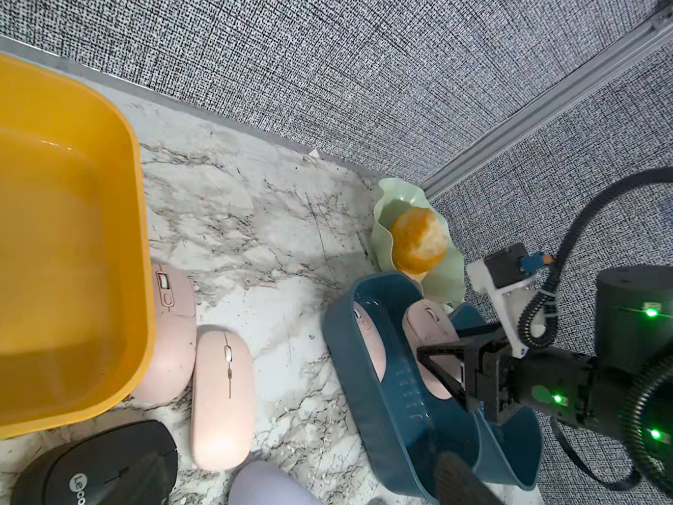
In normalised coordinates running from -1 at the right edge to +1 at the left edge, is the black mouse's horizontal coordinate negative or positive?
[A] positive
[B] negative
Answer:
A
Where would you grab the black mouse, its right or left side, to pull it out toward the nearest side edge of the image?
[A] left
[B] right
Answer:
A
